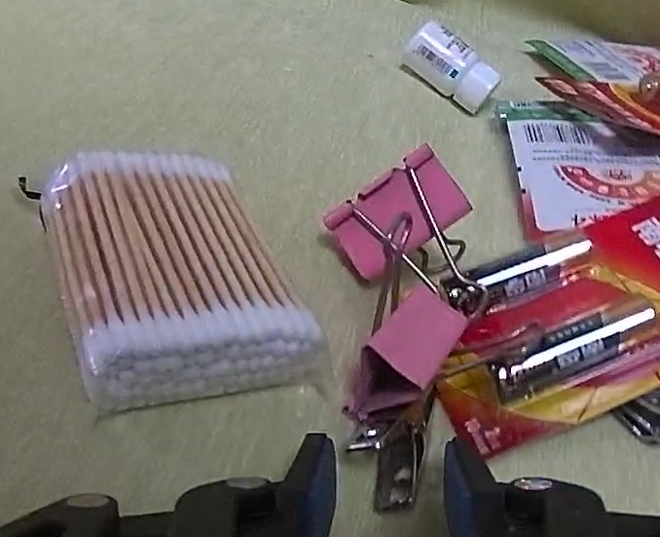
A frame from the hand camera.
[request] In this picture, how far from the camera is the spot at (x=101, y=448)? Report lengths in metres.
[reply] 0.148 metres.
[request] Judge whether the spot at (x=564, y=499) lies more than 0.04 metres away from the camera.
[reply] Yes.
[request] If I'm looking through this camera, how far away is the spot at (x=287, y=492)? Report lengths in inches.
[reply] 4.1 inches.
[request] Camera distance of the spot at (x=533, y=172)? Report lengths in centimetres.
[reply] 26.8 centimetres.
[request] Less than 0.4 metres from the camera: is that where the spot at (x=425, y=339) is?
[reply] Yes.
